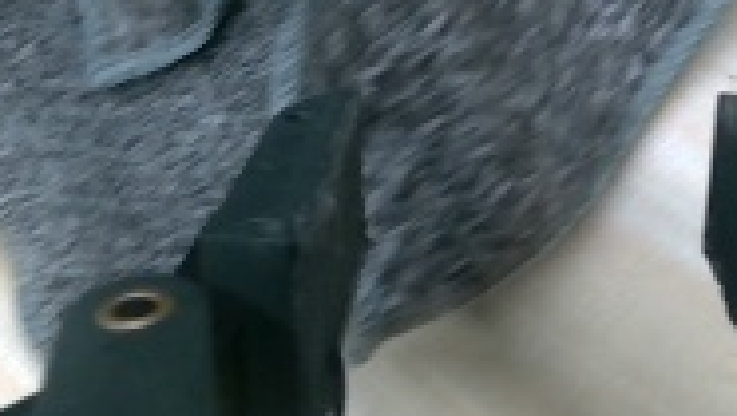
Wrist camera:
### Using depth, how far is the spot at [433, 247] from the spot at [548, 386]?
0.033 meters

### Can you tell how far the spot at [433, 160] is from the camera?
0.125 meters

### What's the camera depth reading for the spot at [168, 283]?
0.073 meters

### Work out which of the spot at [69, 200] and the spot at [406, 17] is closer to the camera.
The spot at [406, 17]

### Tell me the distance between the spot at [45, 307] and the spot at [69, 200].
0.021 meters

